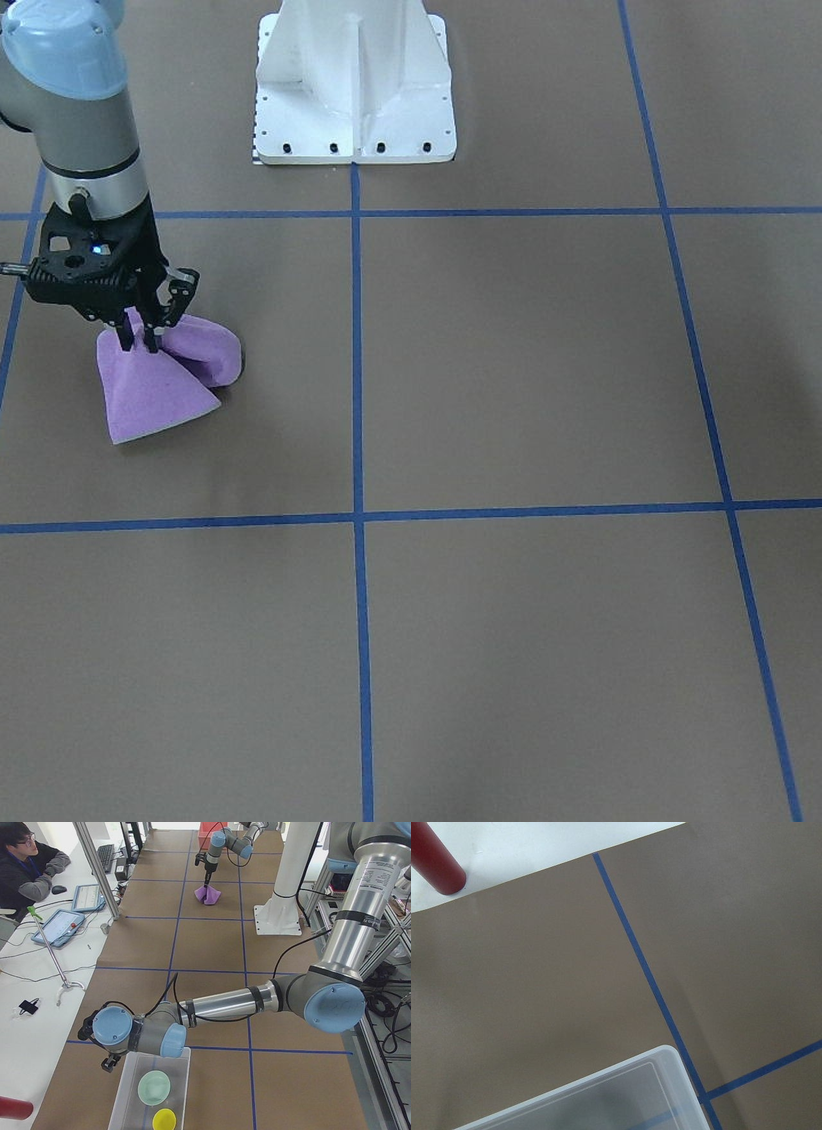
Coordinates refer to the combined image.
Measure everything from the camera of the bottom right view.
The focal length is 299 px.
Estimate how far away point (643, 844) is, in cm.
49.8
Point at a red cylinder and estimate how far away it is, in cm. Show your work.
Position in the image: (436, 860)
Edge pixels: (416, 871), (445, 848)
Span in pixels = √((445 - 416)² + (871 - 848)²) = 37 px
Actual span ≈ 6.1 cm
Distance from the camera = focal length · actual span / span in pixels = 299 · 6.1 / 37 = 49.3 cm
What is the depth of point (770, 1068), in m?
0.402
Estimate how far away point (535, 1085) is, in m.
0.393
